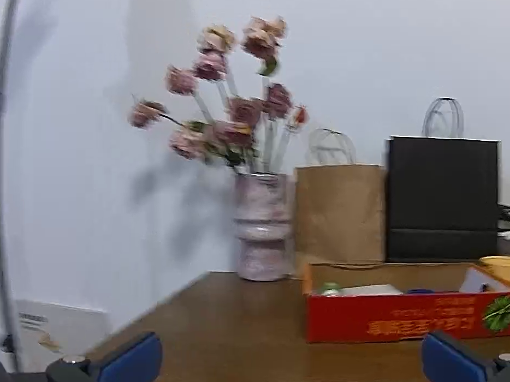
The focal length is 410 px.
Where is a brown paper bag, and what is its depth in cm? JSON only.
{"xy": [338, 201], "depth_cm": 91.2}
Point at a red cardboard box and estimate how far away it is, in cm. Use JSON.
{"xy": [472, 304], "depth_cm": 53.2}
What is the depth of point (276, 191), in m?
0.882
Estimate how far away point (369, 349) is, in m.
0.525
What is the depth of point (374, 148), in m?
0.948
